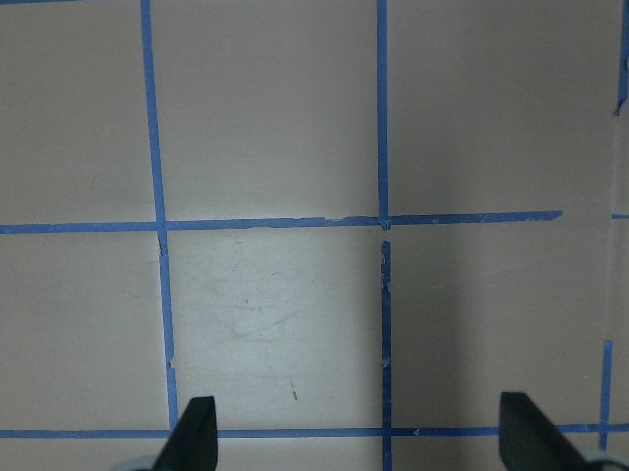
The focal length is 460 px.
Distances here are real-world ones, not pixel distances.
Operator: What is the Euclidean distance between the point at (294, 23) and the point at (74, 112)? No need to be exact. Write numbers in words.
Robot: two hundred fifty millimetres
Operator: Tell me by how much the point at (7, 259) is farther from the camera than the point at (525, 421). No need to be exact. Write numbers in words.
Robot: three hundred ninety millimetres
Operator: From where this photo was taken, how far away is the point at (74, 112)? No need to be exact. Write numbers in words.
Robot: four hundred ninety-three millimetres
